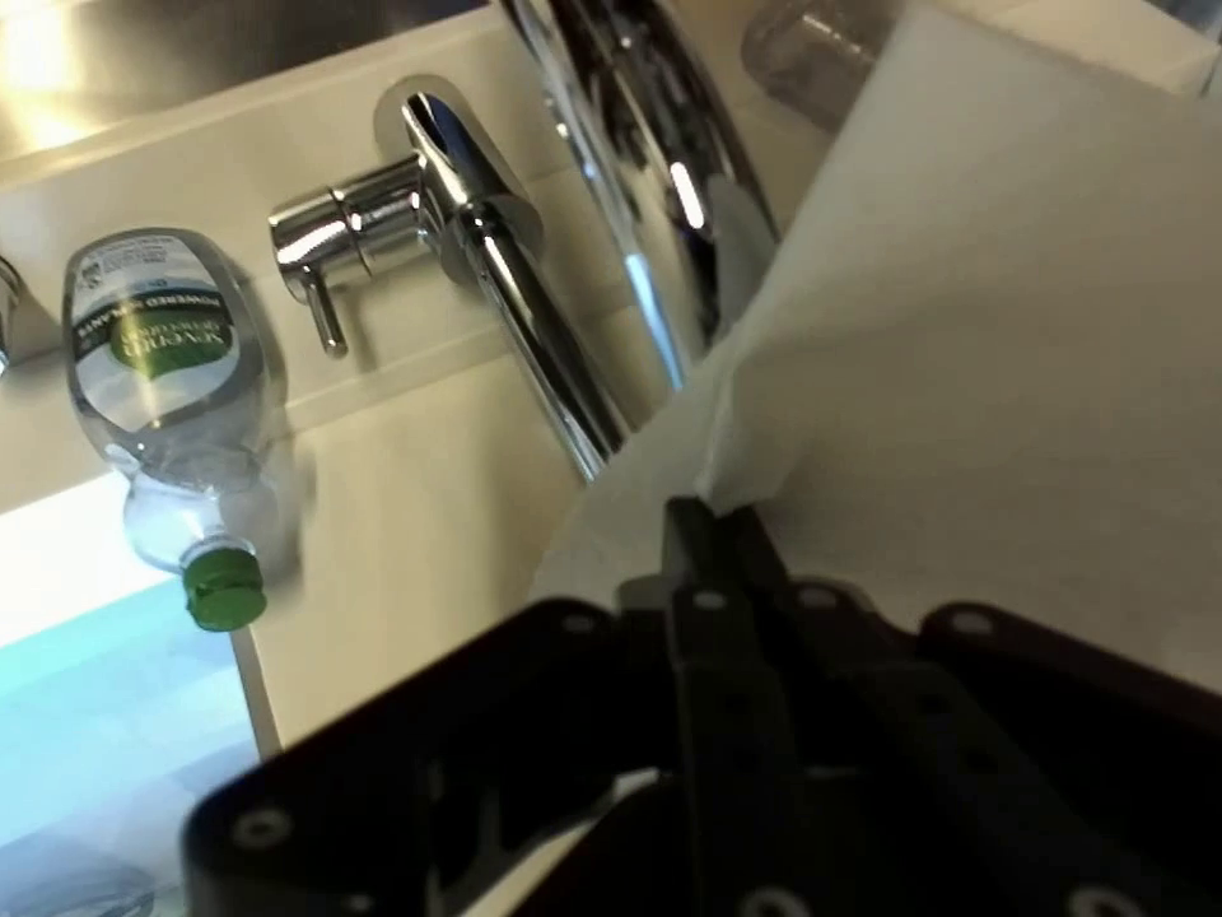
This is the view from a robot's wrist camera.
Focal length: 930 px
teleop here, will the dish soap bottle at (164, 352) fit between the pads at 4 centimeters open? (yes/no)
No
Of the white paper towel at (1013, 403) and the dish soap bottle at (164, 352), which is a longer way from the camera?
The dish soap bottle
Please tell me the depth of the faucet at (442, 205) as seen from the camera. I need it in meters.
Around 0.446 meters
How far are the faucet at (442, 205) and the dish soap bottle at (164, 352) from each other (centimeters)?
Around 14.5 centimeters
